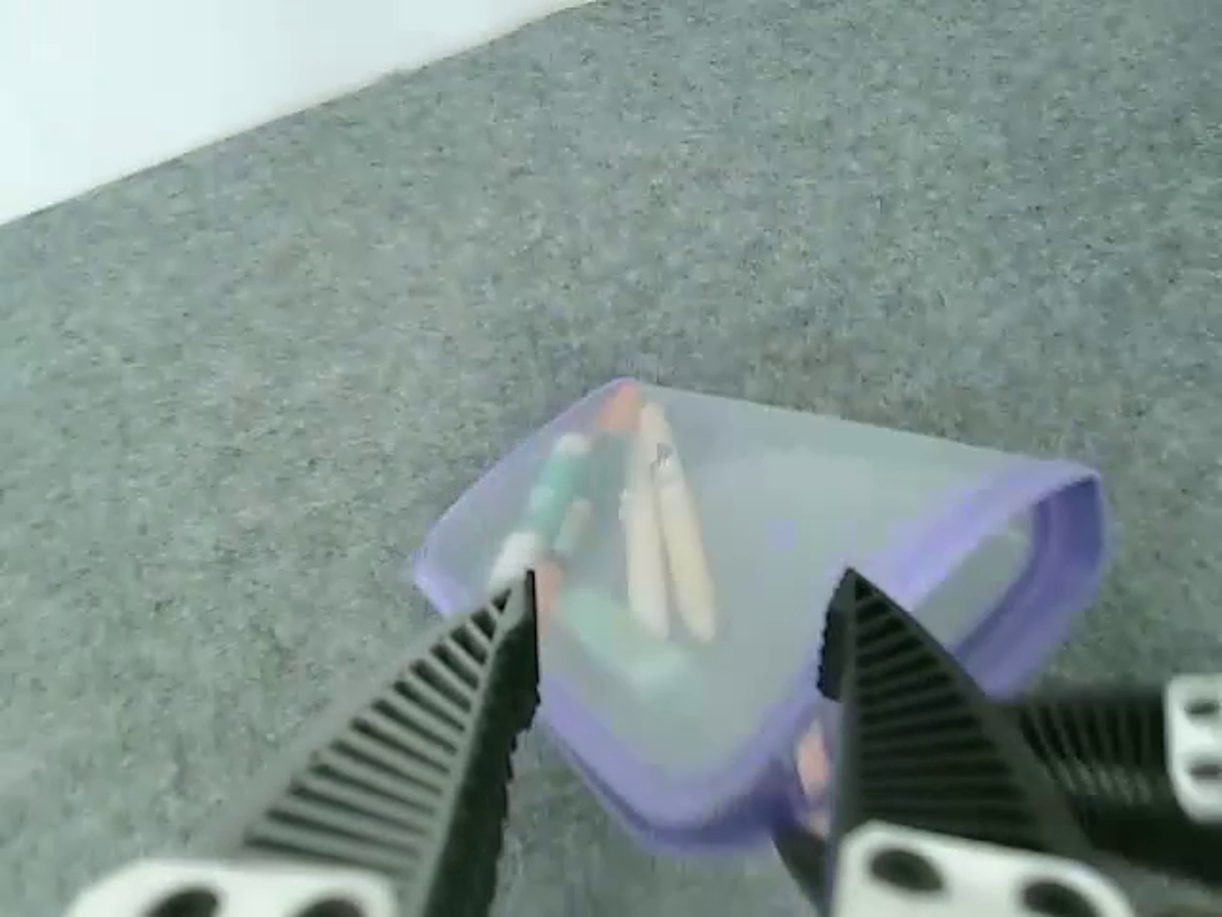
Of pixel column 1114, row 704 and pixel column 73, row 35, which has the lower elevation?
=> Pixel column 73, row 35
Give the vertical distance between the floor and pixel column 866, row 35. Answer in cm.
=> About 0.0 centimeters
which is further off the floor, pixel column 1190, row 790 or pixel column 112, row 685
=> Pixel column 1190, row 790
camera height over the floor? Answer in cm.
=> About 32.4 centimeters
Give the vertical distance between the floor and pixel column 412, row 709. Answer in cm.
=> About 22.3 centimeters
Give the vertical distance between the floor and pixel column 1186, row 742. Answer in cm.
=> About 20.0 centimeters
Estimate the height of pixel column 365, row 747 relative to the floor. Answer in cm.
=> About 22.8 centimeters
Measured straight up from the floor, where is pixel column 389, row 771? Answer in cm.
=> About 23.0 centimeters
